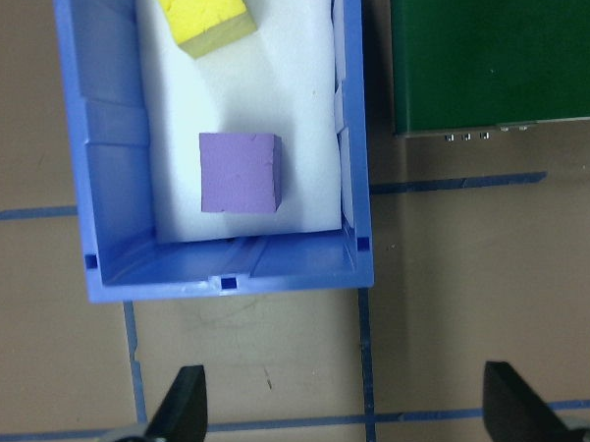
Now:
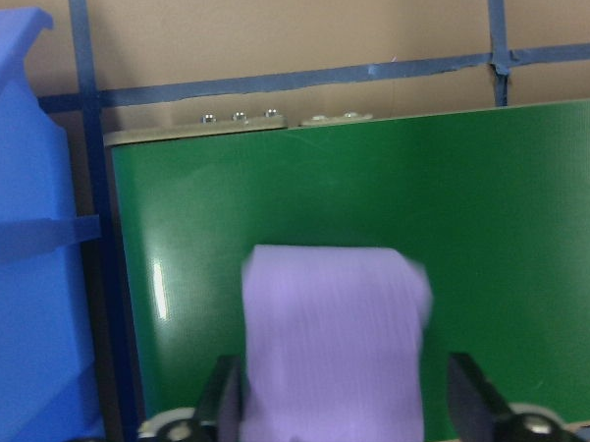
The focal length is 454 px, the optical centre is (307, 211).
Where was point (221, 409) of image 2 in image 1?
on the gripper
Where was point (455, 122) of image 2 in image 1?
out of view
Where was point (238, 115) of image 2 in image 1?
out of view
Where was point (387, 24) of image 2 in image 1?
out of view
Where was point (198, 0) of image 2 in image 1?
out of view
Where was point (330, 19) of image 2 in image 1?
out of view
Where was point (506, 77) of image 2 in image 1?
out of view
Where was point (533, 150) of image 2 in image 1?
out of view
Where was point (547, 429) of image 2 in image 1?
on the gripper
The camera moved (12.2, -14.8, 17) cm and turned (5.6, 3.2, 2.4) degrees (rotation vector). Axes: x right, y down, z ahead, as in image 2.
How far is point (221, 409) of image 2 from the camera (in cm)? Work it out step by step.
Match in image 1: it moves with the camera, so can't triangulate
Depth ≈ 11.7 cm
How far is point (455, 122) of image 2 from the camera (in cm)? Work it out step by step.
Match in image 1: out of view, so can't triangulate
Depth ≈ 19.8 cm
